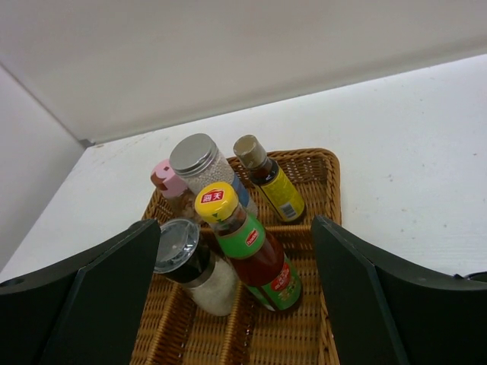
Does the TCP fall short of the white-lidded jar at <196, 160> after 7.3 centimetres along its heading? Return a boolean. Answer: True
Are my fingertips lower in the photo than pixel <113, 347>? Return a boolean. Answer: False
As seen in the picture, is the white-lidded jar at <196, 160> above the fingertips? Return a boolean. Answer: True
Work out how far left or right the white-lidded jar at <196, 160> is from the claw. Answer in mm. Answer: Left 48 millimetres
